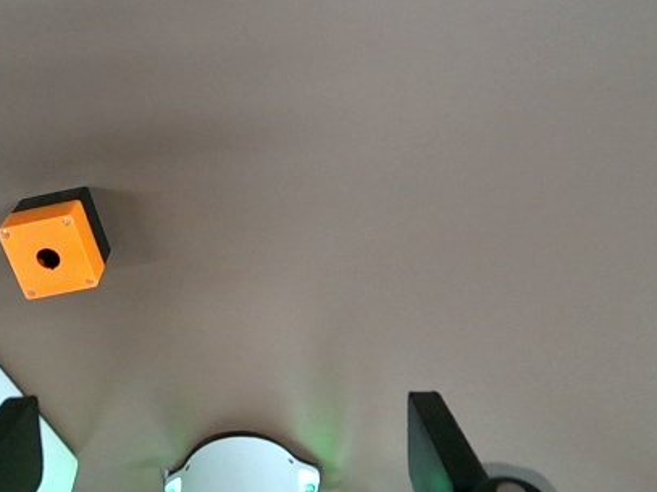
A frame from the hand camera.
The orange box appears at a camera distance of 0.56m.
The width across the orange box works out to 0.09m.
